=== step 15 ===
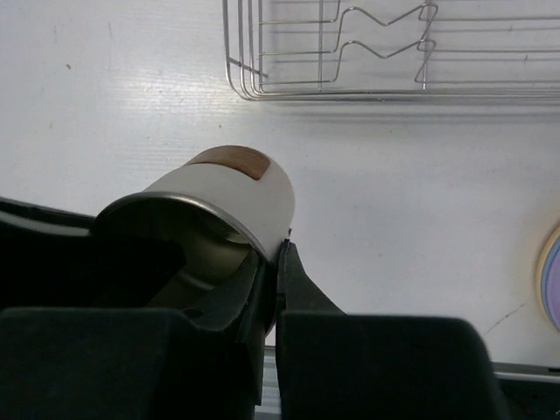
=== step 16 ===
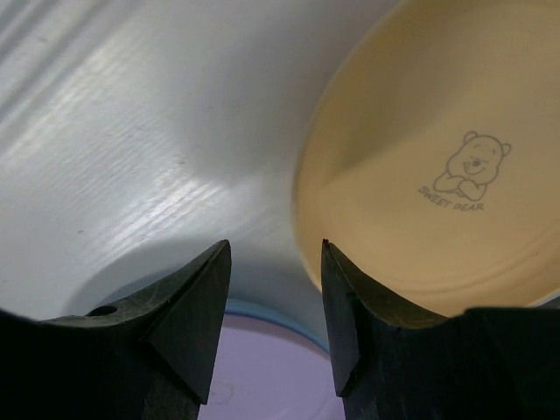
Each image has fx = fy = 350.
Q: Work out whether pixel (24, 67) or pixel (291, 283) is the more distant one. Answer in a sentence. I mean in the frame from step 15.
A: Pixel (24, 67) is more distant.
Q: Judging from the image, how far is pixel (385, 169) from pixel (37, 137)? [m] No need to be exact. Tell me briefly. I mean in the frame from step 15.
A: Estimated: 0.42 m.
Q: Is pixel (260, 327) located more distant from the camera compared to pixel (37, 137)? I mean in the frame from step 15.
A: No
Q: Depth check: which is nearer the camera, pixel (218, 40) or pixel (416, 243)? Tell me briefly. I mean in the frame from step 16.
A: Looks like pixel (218, 40).
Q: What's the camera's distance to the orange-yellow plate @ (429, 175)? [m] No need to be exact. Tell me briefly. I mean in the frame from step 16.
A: 0.19 m or so.
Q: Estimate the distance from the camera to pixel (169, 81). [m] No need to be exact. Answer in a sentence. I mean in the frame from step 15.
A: The camera is 0.39 m from pixel (169, 81).
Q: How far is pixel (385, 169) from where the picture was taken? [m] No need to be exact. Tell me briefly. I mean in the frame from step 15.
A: Somewhere near 0.40 m.
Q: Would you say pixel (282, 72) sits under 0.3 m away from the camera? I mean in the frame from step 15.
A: No
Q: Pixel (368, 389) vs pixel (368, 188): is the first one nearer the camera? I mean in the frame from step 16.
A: Yes
